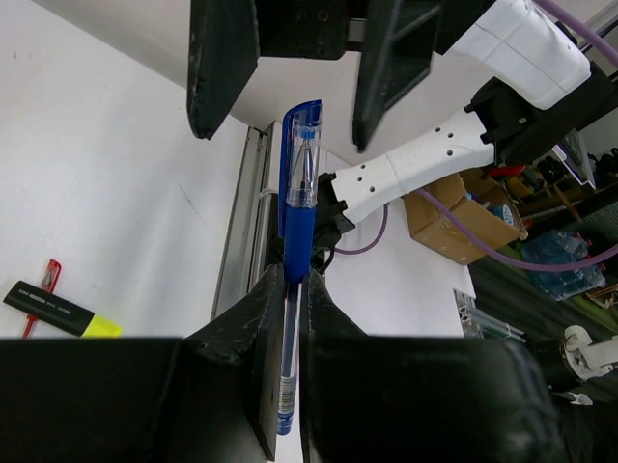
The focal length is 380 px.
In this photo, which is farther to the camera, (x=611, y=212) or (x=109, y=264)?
(x=611, y=212)

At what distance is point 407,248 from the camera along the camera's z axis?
2.774ft

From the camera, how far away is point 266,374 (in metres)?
0.078

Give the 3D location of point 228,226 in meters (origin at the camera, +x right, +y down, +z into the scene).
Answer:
(-0.120, -0.013, 0.566)

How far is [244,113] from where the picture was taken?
0.753 meters

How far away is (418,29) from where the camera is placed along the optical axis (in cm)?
15.2

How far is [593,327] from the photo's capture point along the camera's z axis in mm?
3660

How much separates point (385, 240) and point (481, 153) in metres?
0.391

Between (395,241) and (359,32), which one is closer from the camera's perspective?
(359,32)

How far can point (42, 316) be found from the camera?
351 millimetres

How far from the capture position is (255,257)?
1.856 ft

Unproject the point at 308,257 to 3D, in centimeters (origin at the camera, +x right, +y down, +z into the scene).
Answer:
(0.0, 0.8, 14.1)

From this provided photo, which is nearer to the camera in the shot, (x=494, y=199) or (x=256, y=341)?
(x=256, y=341)

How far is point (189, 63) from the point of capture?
11.9 cm

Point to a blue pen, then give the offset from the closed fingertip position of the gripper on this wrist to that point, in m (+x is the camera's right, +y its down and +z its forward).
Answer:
(297, 193), offset (0.002, -0.031, -0.020)

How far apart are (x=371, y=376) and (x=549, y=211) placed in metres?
4.174

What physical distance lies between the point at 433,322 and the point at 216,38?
744 mm

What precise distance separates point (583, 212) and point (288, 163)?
394.8cm
